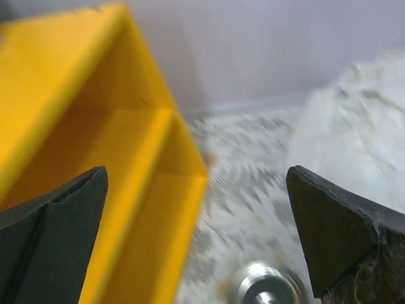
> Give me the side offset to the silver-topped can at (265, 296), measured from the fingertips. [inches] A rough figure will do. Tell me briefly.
For the silver-topped can at (265, 296): 3 inches right.
